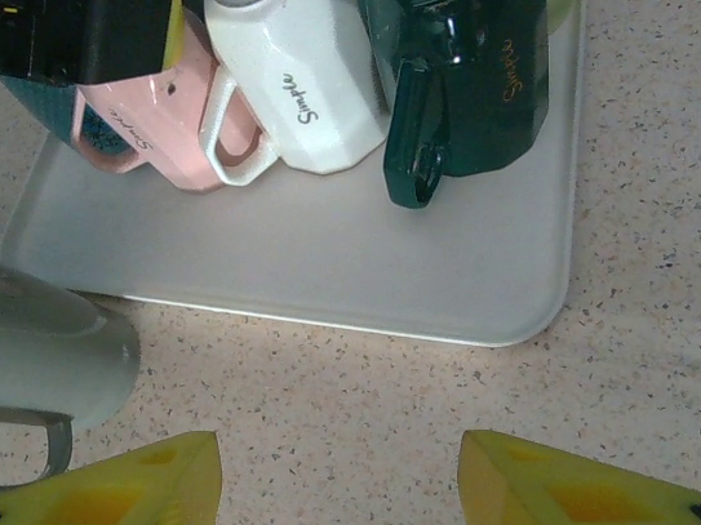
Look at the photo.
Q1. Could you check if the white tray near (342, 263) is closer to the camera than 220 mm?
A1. no

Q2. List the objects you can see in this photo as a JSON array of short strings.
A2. ["pink mug", "white mug", "dark green mug", "grey-green mug", "teal textured object", "black and yellow object", "pale tray", "speckled countertop", "yellow gripper fingers"]

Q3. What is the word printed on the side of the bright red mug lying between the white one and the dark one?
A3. There's no bright red mug between them.

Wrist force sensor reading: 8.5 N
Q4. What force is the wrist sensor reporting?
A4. 8.5 N

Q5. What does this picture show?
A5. A gripper with yellow fingers is over a speckled countertop, where several mugs lie on a pale tray and another mug is off to the left.

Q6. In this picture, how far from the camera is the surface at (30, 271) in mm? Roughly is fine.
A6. 352 mm

